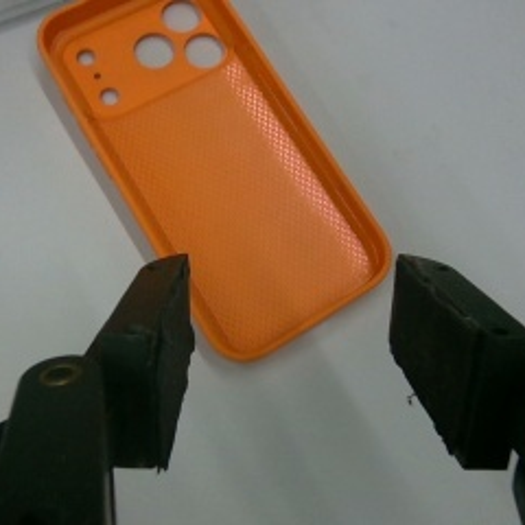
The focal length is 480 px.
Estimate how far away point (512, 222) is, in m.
0.190
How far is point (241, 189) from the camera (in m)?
0.183
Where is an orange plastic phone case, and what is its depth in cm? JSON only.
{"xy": [237, 191], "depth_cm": 18.3}
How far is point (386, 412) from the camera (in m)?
0.168
